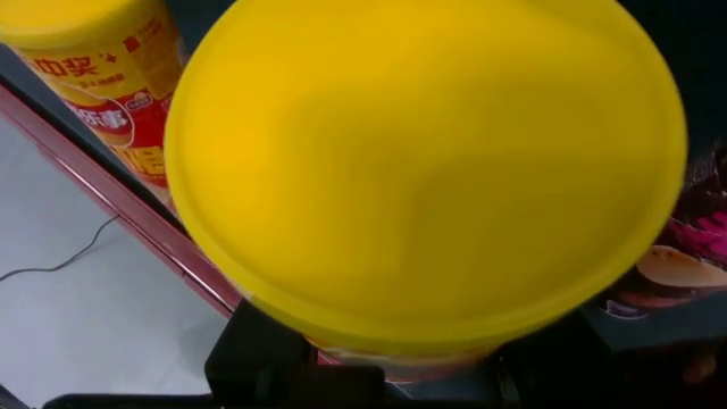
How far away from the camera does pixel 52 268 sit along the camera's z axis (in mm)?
1229

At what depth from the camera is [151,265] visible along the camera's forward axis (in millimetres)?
1236

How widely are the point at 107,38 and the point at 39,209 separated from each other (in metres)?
1.553

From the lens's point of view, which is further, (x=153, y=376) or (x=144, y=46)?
(x=153, y=376)

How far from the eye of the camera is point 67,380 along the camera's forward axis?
1118mm

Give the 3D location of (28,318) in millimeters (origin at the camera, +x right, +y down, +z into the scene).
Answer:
(-1067, 365, 1192)

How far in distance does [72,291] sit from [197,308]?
435mm

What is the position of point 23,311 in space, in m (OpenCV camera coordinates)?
(-1.093, 0.346, 1.201)

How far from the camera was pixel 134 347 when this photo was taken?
1.142 m

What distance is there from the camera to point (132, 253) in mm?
1256

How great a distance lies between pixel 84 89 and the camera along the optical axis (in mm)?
156

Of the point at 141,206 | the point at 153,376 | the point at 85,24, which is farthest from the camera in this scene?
the point at 153,376

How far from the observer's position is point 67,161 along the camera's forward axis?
375 mm

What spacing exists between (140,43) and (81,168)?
0.932 ft

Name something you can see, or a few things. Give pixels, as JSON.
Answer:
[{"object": "yellow lid", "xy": [420, 170]}]

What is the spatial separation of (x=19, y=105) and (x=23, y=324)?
116.5 cm

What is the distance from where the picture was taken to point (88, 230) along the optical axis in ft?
4.144

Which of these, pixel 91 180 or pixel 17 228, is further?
pixel 17 228
